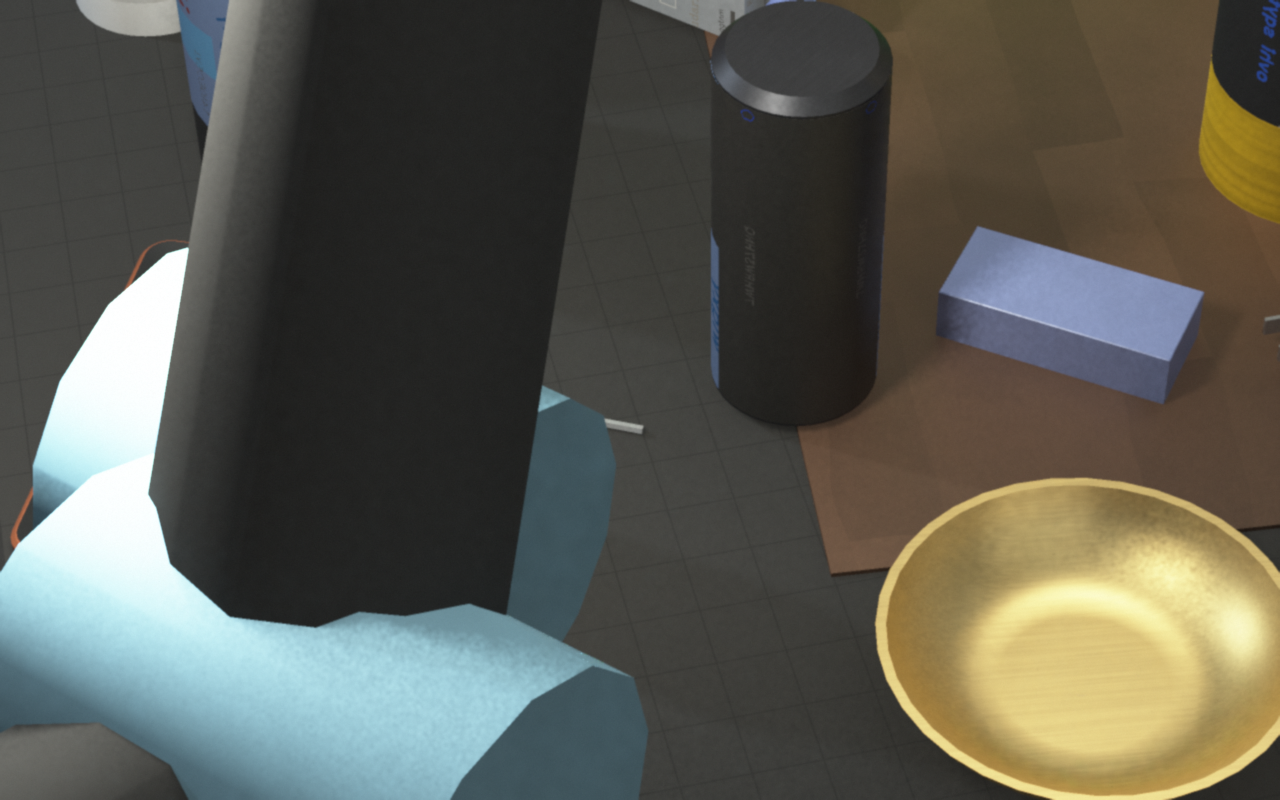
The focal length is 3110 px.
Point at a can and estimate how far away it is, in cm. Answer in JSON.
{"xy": [798, 210], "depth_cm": 91.3}
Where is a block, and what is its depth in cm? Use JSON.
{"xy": [1069, 314], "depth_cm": 98.8}
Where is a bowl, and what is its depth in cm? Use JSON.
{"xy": [1086, 640], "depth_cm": 91.5}
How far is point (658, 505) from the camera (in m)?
0.962
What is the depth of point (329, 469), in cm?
53.0
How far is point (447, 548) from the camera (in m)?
0.538
